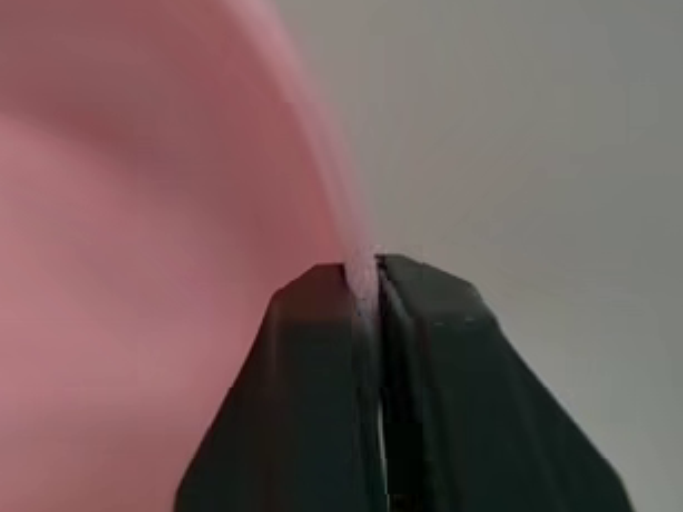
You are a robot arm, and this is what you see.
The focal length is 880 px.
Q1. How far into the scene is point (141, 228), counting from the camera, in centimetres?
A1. It's about 12.9 centimetres away.

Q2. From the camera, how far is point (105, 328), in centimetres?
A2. Point (105, 328) sits about 13.5 centimetres away.

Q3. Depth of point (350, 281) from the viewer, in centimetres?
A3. Close to 8.6 centimetres.

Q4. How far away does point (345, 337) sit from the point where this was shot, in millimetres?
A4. Approximately 76 millimetres.

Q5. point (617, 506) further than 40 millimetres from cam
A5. Yes

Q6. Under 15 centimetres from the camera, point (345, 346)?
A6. Yes

